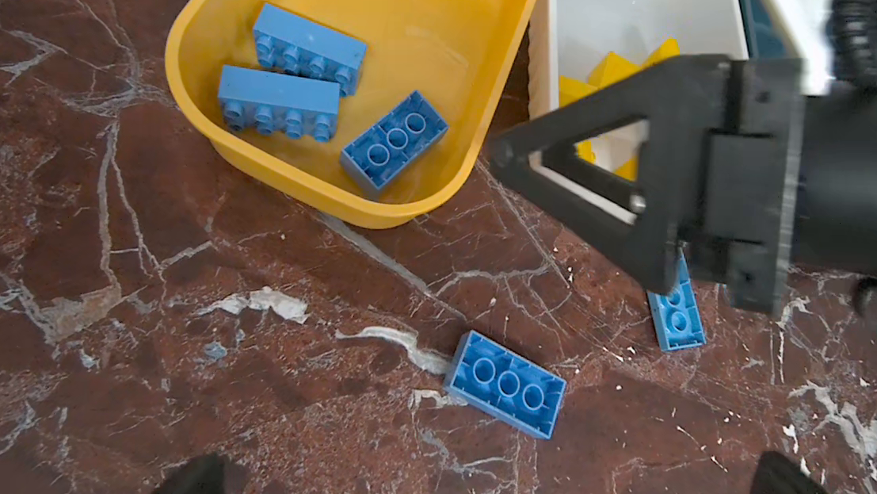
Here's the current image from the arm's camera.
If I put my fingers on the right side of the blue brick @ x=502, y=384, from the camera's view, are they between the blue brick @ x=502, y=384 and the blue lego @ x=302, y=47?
No.
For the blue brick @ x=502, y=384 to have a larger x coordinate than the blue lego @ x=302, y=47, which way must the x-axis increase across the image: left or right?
Right.
